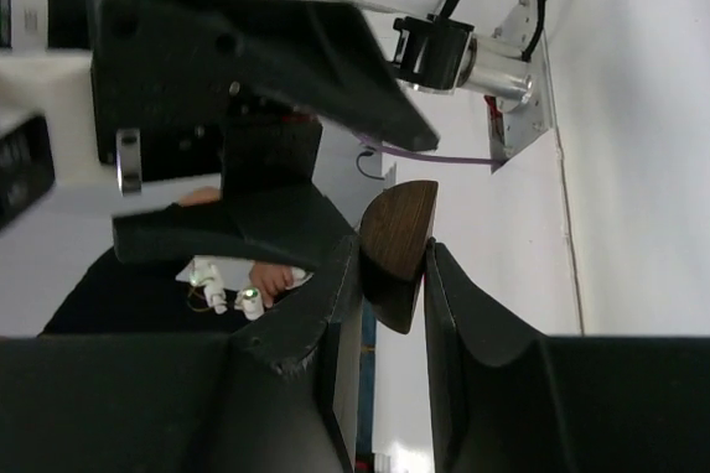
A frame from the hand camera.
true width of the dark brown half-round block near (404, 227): 18 millimetres.
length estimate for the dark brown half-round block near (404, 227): 38 millimetres.
